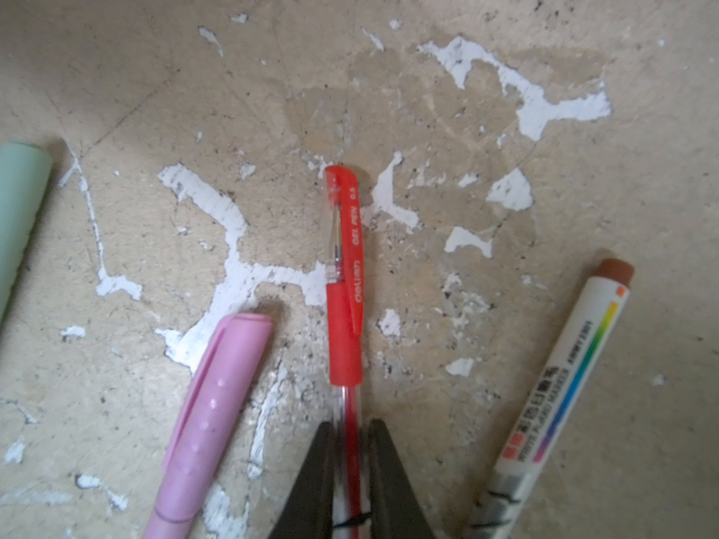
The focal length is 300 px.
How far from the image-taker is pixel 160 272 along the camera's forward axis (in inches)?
3.93

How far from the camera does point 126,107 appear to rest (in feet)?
0.342

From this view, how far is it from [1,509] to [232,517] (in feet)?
0.243

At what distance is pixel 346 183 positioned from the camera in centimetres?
9.8

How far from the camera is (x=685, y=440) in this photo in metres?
0.102

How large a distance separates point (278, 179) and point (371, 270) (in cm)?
4.4

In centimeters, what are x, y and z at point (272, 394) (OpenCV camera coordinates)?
(-2.9, 3.8, 9.8)

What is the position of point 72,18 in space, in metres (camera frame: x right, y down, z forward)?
(-0.106, -0.086, 0.106)

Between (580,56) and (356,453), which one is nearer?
(356,453)

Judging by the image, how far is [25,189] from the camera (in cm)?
9.2

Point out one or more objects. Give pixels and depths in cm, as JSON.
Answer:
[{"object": "capped red pen", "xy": [343, 336], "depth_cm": 9.2}]

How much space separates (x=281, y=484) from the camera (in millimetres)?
96

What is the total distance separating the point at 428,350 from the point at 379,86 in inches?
3.45

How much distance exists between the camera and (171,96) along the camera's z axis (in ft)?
0.345

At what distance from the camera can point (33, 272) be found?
0.322 feet

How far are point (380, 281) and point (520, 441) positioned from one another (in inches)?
2.39
